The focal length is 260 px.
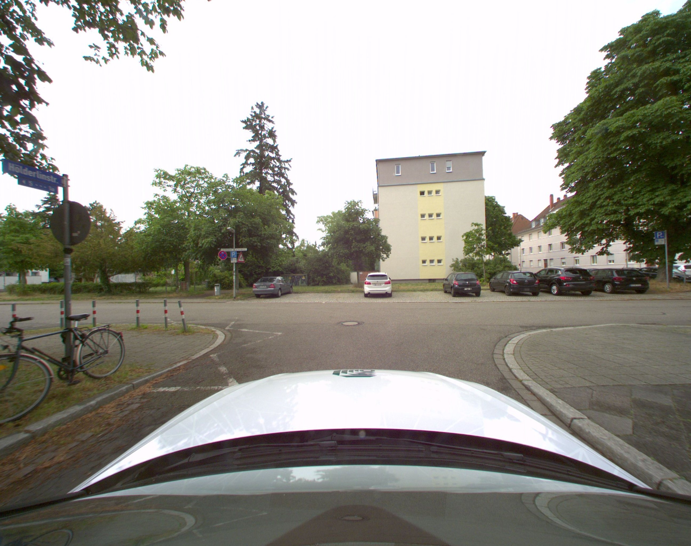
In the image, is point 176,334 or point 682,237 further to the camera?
point 682,237

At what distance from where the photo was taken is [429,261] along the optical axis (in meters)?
31.2

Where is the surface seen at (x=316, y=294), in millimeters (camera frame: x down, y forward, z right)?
(1681, 19199, -2495)

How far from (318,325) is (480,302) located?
30.1 feet

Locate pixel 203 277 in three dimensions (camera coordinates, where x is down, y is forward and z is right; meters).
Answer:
(0.77, 36.18, -20.62)

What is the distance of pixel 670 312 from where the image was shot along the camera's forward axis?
8.14m

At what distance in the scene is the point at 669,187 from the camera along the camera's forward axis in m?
13.9

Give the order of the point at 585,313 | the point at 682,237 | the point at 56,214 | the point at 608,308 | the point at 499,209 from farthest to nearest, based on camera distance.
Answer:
the point at 499,209 > the point at 682,237 > the point at 608,308 > the point at 585,313 > the point at 56,214

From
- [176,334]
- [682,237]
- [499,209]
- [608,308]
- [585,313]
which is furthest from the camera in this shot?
[499,209]

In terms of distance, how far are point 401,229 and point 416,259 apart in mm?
4005

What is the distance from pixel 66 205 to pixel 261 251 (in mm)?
16409

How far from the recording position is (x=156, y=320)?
29.0 ft

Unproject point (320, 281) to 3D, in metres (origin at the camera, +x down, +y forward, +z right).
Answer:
(1.06, 28.93, -3.32)

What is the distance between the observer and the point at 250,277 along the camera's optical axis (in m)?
29.6

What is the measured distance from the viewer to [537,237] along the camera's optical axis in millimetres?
56898

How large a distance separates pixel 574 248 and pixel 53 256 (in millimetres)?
38004

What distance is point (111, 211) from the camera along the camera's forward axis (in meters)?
20.0

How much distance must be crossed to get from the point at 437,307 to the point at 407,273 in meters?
21.5

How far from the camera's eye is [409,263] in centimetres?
3141

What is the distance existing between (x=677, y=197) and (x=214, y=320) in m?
23.1

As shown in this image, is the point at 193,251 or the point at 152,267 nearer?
the point at 193,251

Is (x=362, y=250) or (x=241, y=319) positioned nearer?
(x=241, y=319)

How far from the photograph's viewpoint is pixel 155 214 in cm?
2366
